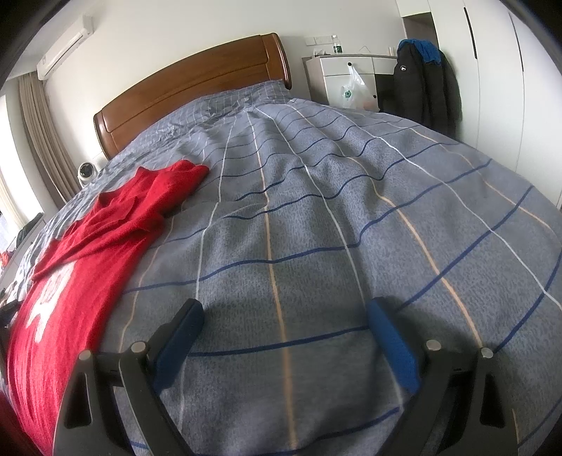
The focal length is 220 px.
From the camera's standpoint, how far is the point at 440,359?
5.0 cm

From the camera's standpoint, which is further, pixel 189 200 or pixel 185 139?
pixel 185 139

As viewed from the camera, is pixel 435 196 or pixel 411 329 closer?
pixel 411 329

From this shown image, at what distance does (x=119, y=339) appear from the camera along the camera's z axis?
0.287 ft

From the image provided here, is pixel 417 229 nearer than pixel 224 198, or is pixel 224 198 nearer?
pixel 417 229

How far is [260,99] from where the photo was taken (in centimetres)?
108.2

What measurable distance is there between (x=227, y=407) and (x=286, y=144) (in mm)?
280

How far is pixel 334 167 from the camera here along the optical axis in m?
0.191

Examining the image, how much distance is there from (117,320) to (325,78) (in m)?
1.614

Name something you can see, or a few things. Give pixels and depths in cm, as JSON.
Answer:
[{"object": "dark jacket", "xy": [425, 87], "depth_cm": 101.5}, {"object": "white nightstand", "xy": [347, 77], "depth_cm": 114.3}]

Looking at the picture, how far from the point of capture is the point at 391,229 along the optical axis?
0.114 meters

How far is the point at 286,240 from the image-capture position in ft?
0.421

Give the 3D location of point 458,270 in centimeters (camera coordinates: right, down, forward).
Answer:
(8.4, 1.5, 7.9)

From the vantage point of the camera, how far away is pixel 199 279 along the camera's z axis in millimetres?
117

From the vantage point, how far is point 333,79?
3.802 feet

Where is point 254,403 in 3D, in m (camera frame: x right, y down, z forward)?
(-0.012, 0.063, 0.065)

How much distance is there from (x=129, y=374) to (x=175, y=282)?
0.078m

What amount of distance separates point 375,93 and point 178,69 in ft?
5.067
